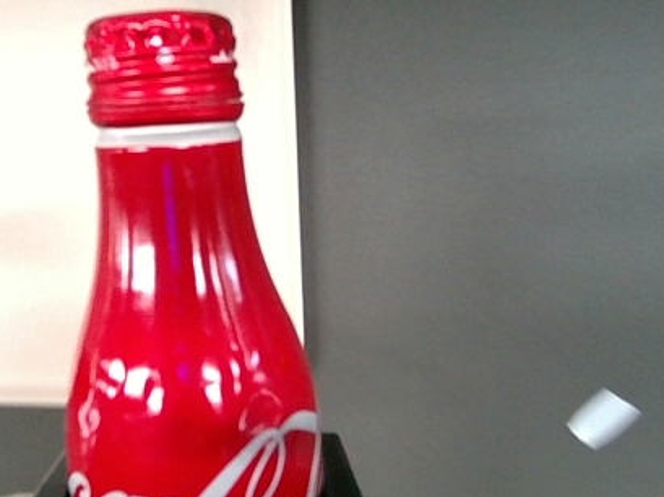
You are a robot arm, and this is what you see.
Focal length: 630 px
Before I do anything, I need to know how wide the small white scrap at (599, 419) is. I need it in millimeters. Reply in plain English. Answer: The true width of the small white scrap at (599, 419) is 30 millimetres.
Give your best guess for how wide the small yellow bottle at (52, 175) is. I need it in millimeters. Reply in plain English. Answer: I can't find the small yellow bottle in this picture.
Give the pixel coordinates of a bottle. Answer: (184, 361)
